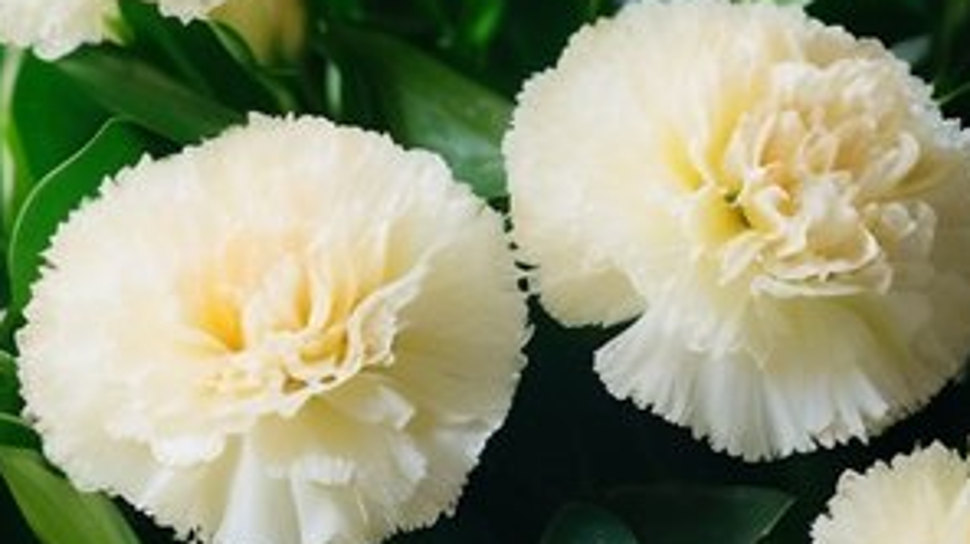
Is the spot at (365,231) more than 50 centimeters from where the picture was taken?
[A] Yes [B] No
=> [A] Yes
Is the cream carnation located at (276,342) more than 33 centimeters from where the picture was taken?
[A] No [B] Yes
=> [B] Yes
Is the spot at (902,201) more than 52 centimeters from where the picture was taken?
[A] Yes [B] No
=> [A] Yes
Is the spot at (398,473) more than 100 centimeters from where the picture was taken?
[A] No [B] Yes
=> [A] No
